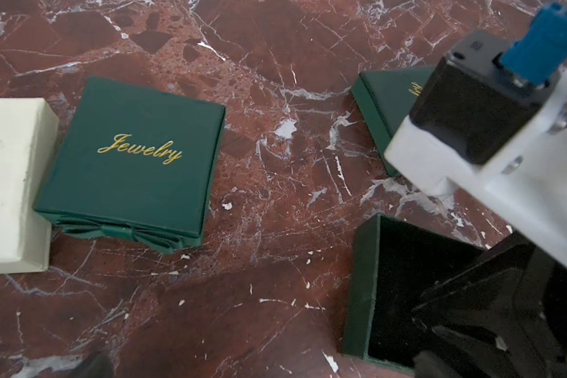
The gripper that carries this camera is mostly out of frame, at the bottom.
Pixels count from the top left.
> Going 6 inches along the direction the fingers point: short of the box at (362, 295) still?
Nope.
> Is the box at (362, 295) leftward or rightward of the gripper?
right
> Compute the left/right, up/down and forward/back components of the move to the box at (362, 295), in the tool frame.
Right 2.2 inches, down 1.6 inches, forward 2.9 inches.
